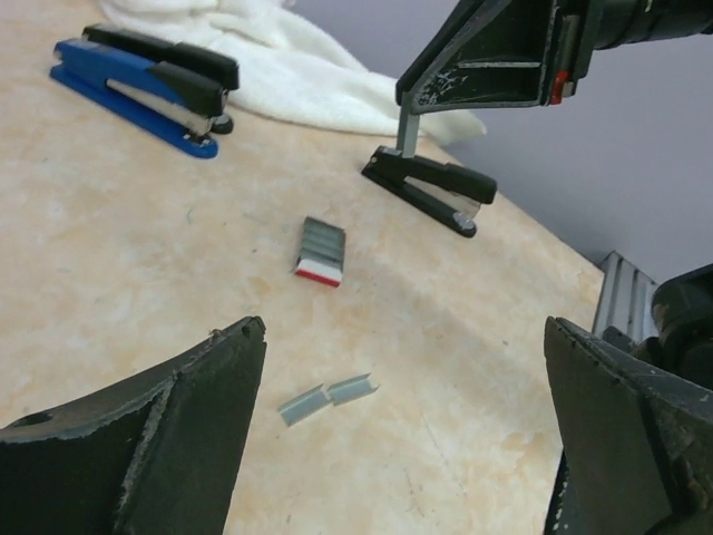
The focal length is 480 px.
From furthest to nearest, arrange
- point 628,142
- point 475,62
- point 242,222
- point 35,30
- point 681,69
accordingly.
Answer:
point 628,142
point 681,69
point 35,30
point 242,222
point 475,62

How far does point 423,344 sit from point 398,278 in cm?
7.6

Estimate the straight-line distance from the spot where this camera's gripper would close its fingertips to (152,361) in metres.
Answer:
0.215

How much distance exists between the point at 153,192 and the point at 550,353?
1.175 ft

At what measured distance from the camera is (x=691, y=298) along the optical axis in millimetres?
387

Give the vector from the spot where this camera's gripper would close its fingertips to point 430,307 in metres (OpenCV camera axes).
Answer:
(0.056, 0.018, 0.302)

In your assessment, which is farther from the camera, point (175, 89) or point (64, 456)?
point (175, 89)

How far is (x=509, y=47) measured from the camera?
0.866 feet

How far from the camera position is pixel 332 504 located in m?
0.289

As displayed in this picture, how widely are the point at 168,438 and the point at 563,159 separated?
2.388ft

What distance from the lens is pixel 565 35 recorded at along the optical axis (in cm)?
24.8

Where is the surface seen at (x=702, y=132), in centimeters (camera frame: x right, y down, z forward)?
(46.0, -18.0, 59.3)

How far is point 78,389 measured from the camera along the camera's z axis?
27.9 centimetres

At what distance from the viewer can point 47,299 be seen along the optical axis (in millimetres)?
309

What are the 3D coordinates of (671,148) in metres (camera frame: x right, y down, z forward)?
(0.434, -0.164, 0.621)

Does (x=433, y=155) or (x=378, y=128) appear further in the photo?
(x=433, y=155)

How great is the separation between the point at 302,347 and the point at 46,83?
0.330 m

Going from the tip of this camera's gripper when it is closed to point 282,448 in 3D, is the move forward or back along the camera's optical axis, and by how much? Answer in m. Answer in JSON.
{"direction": "forward", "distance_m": 0.153}

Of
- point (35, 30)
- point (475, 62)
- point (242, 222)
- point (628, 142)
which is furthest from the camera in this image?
point (628, 142)

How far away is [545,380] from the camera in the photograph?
44.5 centimetres

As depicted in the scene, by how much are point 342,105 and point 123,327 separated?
0.406 metres

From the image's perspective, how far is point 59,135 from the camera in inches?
16.07

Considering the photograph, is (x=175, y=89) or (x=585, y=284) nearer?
(x=175, y=89)

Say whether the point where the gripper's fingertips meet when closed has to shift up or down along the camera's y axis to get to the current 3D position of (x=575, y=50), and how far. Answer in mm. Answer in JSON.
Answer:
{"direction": "up", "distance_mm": 139}

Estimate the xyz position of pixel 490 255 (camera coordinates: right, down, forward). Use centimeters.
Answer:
(16.0, -1.4, 55.8)

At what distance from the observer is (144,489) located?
0.084 m

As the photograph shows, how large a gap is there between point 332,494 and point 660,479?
0.810 feet
